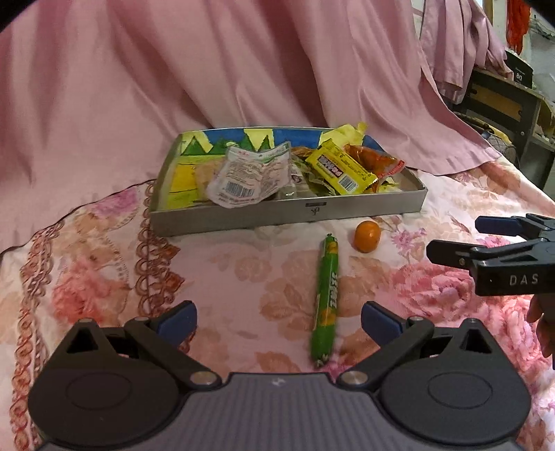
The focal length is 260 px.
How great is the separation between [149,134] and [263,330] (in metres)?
0.422

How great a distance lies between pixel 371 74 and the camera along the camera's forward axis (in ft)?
1.463

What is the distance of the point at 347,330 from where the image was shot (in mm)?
203

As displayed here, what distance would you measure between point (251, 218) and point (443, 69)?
2.683 feet

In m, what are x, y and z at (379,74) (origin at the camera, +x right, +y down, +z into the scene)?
(0.220, -0.363, 0.444)

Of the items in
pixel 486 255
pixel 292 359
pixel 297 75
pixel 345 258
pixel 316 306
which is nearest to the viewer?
pixel 486 255

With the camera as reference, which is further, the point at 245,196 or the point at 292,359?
the point at 245,196

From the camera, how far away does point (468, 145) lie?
0.414 metres

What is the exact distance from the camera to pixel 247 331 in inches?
7.92

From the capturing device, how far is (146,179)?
355 millimetres

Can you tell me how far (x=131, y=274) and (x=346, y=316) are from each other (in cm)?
21.2

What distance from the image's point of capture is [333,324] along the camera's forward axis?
20.1 cm

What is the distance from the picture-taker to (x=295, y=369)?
0.586ft

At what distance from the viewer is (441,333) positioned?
80mm

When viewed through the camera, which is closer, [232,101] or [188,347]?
[188,347]

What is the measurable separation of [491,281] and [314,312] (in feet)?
0.483

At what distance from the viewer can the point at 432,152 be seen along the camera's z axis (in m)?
0.443

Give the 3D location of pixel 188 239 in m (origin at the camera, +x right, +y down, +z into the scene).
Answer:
(-0.101, -0.002, 0.276)

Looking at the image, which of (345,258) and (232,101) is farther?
(232,101)

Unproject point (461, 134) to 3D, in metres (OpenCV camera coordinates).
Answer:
(0.410, -0.239, 0.432)

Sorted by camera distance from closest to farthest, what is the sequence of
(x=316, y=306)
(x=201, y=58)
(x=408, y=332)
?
1. (x=408, y=332)
2. (x=316, y=306)
3. (x=201, y=58)

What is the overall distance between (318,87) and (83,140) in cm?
45.2

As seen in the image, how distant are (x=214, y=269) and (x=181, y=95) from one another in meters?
0.350
